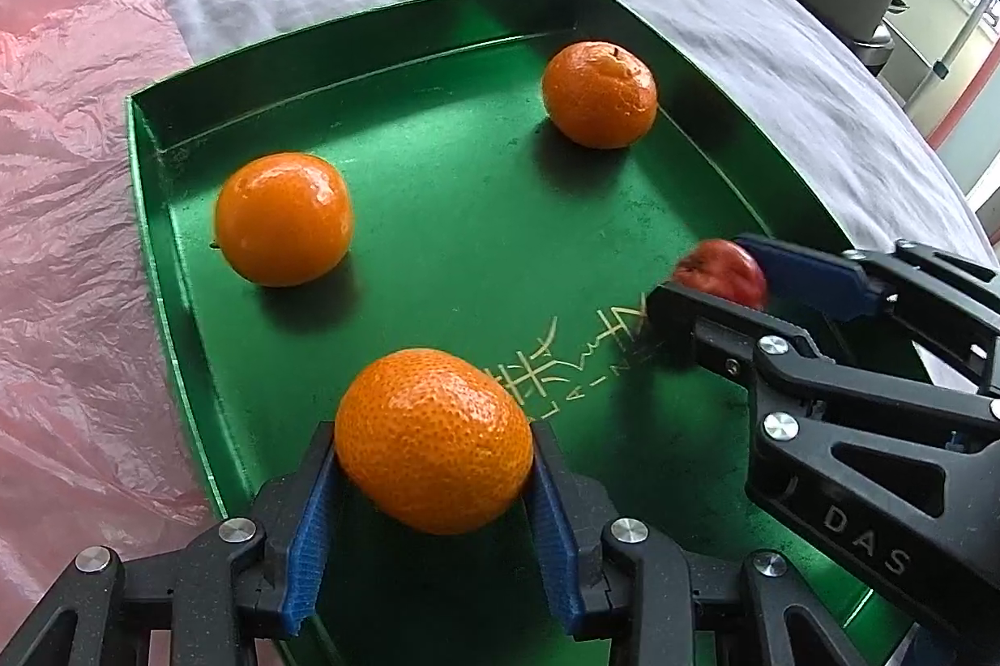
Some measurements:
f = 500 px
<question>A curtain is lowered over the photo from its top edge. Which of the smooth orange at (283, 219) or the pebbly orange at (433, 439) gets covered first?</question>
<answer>The smooth orange</answer>
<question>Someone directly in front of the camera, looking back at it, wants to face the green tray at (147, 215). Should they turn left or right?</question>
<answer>Right</answer>
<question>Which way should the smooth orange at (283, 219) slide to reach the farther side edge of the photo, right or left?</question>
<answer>Right</answer>
